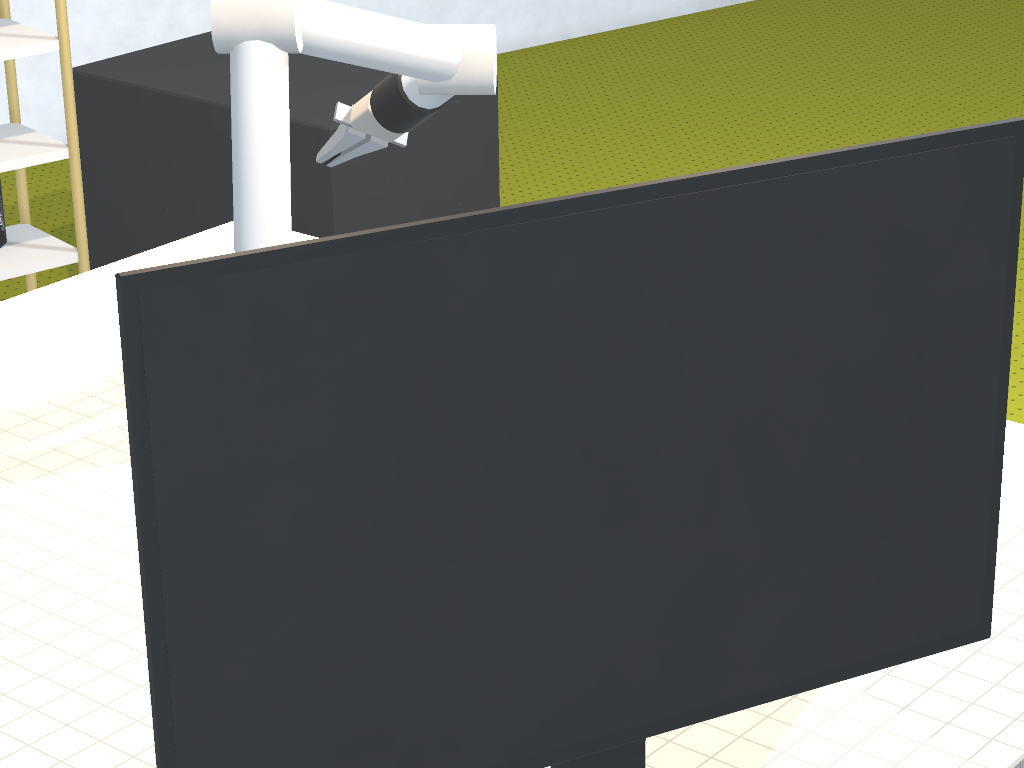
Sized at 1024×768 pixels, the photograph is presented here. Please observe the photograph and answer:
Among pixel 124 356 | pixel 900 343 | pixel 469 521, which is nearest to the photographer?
pixel 124 356

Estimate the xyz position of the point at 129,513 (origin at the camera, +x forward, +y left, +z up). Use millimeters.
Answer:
(2018, 334, -113)

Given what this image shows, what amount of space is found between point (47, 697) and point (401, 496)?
21.19 inches

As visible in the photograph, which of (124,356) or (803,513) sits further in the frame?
(803,513)

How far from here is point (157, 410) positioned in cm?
121.0

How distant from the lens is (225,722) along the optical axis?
4.244 ft

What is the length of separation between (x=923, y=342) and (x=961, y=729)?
35.7 centimetres

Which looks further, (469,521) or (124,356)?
(469,521)

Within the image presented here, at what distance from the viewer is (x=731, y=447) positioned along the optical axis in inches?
55.03

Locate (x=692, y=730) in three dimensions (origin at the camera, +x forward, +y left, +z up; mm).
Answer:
(1665, -130, -250)

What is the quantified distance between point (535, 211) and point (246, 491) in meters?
0.22

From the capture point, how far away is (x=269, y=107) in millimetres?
2130

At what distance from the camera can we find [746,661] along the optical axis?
1461 millimetres

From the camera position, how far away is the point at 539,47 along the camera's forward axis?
6065 millimetres

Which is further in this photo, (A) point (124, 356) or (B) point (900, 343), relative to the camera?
(B) point (900, 343)

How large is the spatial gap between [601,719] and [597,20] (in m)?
4.92

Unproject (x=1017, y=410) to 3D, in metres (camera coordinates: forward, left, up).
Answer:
(3.761, -0.823, -0.043)

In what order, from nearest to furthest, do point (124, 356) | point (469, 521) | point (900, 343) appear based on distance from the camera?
point (124, 356) → point (469, 521) → point (900, 343)

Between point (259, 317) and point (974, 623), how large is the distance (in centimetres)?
58.4

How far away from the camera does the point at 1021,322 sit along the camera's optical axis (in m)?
4.13

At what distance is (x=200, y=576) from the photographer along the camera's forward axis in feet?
4.12

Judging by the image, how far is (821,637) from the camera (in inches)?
58.44

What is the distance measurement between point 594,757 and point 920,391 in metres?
0.31
